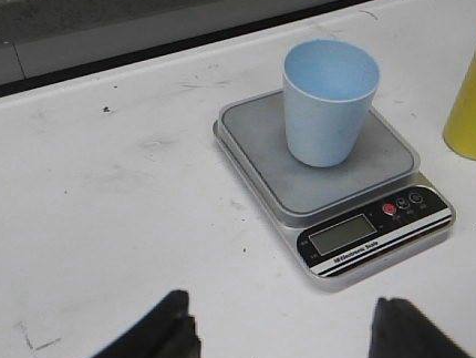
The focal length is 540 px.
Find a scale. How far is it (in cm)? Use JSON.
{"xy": [359, 215], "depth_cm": 44.9}
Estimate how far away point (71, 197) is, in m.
0.467
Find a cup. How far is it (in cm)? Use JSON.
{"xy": [332, 77], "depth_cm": 45.1}
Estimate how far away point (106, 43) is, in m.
0.565
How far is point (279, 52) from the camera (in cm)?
62.6
